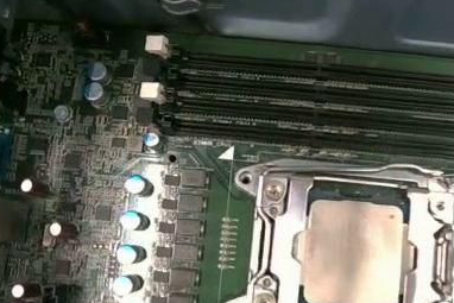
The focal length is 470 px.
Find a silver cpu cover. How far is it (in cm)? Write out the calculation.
Location: (344, 254)
Opposite edges: (254, 246), (451, 263)
Size in the image = sqrt((451 - 254)^2 + (263 - 246)^2) = 198 px
True size: about 8.2 cm
Depth = focal length * true size / size in the image = 470 * 8.2 / 198 = 19.5 cm
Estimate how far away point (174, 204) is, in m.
0.198
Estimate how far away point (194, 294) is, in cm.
19.4
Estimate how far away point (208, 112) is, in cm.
20.2
